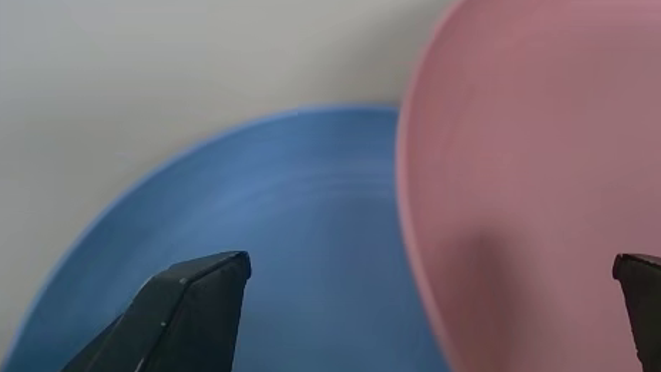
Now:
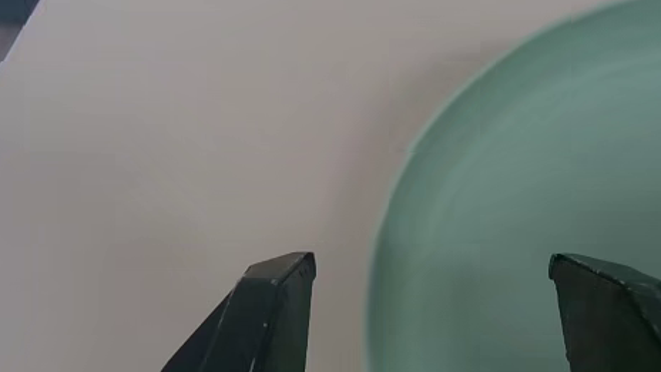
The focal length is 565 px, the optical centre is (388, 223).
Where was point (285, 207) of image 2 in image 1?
out of view
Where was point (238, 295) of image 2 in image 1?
on the gripper
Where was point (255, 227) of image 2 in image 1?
out of view
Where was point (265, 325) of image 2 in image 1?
on the gripper
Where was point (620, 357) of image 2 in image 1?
on the gripper
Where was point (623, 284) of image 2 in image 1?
on the gripper
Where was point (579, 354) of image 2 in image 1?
on the gripper
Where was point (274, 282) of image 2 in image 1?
on the gripper
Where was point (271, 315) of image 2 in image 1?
on the gripper
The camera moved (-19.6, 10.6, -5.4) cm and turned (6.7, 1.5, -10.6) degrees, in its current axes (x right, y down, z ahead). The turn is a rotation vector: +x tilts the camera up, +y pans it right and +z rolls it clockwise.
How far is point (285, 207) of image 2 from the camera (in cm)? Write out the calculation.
Same point in image 1: out of view, so can't triangulate
Estimated depth ≈ 19.3 cm
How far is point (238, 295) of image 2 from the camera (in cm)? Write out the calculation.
Same point in image 1: it moves with the camera, so can't triangulate
Estimated depth ≈ 7.7 cm
